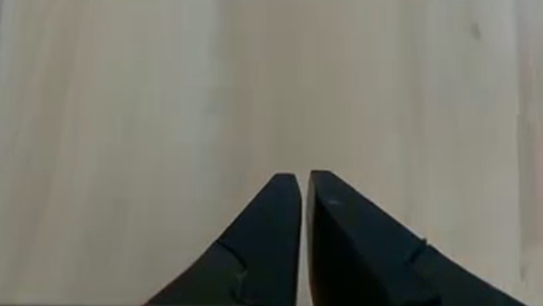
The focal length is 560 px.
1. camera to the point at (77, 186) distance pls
roughly 23.0 centimeters
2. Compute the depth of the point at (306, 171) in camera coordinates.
roughly 26.3 centimeters
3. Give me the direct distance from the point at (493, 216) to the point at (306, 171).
roughly 14.3 centimeters
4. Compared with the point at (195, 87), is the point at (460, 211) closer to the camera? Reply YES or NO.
NO
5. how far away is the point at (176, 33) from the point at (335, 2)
roughly 8.2 centimeters
